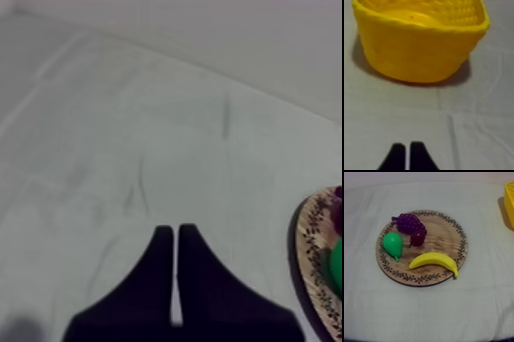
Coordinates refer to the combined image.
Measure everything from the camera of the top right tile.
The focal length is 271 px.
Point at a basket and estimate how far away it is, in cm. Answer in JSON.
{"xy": [419, 26], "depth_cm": 28.9}
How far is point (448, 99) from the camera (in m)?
0.370
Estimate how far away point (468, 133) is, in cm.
33.8
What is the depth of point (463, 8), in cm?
43.4
